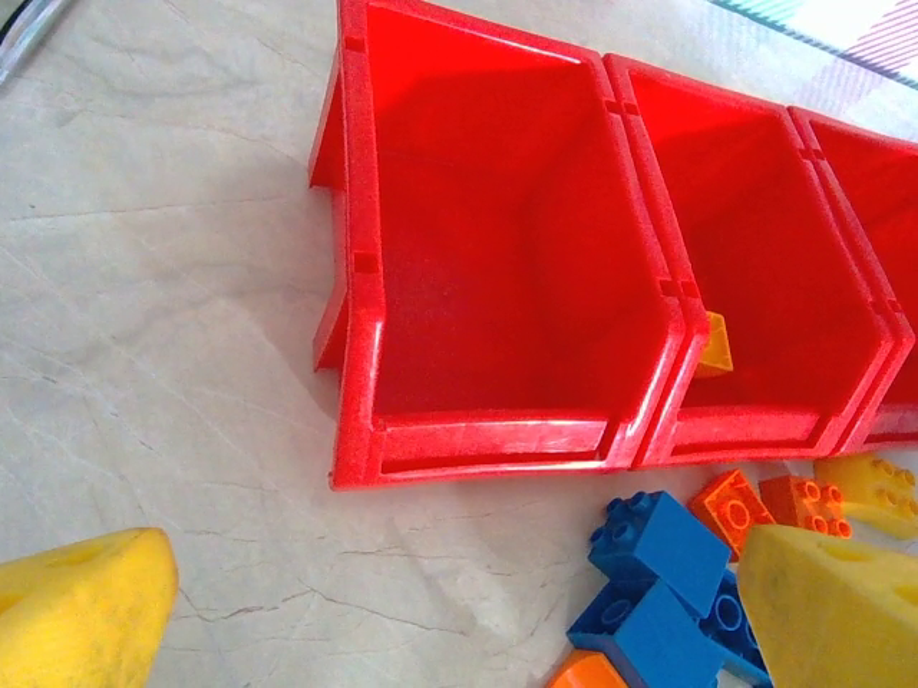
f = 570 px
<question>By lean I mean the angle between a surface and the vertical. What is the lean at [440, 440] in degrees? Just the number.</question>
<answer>36</answer>
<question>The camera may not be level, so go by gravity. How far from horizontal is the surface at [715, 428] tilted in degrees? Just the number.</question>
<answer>58</answer>
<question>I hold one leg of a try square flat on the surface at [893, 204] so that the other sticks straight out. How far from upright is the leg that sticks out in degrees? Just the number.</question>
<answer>85</answer>
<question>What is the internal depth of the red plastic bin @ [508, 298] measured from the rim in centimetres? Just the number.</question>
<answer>8</answer>
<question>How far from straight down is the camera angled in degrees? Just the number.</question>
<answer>33</answer>
